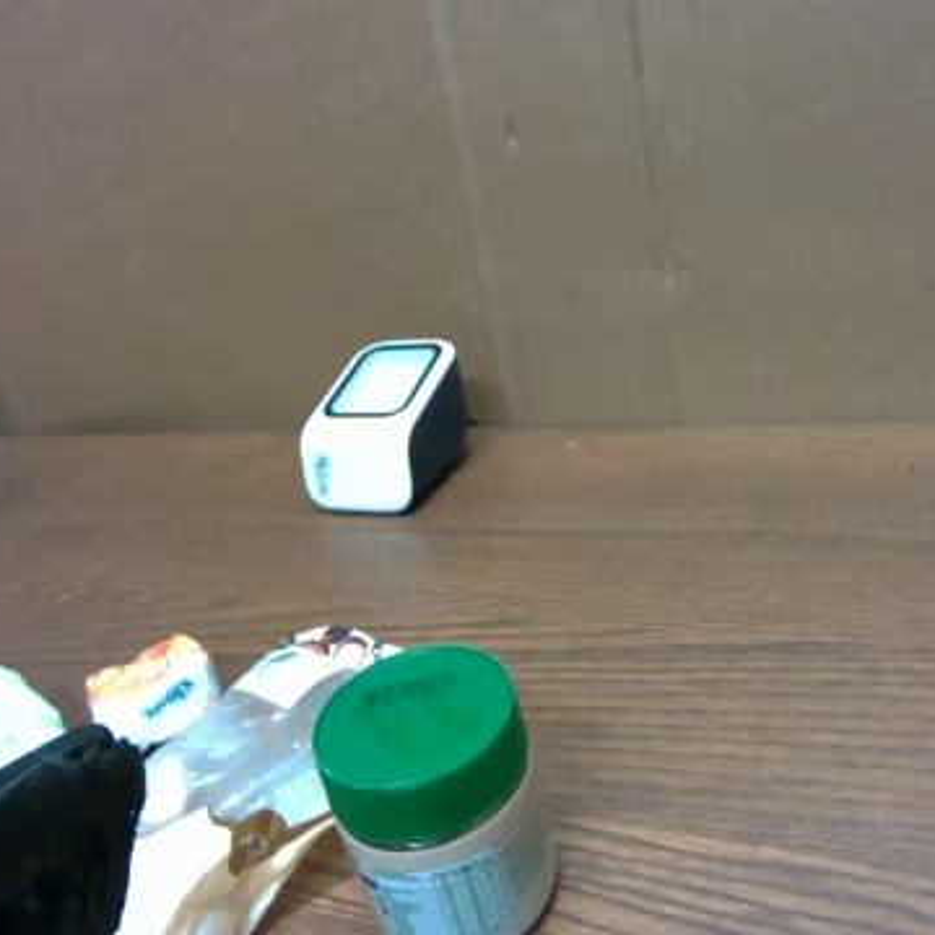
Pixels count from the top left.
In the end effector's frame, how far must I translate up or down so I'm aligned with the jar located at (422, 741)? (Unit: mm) Move the gripper 111 millimeters down.
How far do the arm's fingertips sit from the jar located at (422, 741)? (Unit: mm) 174 millimeters from the fingertips.
